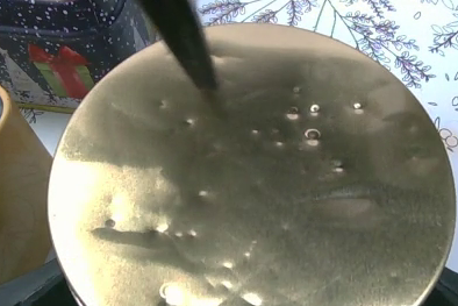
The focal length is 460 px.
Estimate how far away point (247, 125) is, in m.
0.095
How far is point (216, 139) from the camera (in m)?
0.093
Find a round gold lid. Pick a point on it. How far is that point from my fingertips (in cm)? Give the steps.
Where the fingertips would meet: at (248, 243), depth ≈ 14.9 cm
Round gold lid: at (255, 247), depth ≈ 8.3 cm
Forward = object depth - fingertip depth = 8.3 - 14.9 = -6.6 cm
Right of the fingertips ≈ 0.2 cm
Down from the fingertips ≈ -0.7 cm
Distance = √(forward² + right² + down²) = √((-6.6)² + 0.2² + (-0.7)²) = 6.6 cm
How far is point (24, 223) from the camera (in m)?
0.136
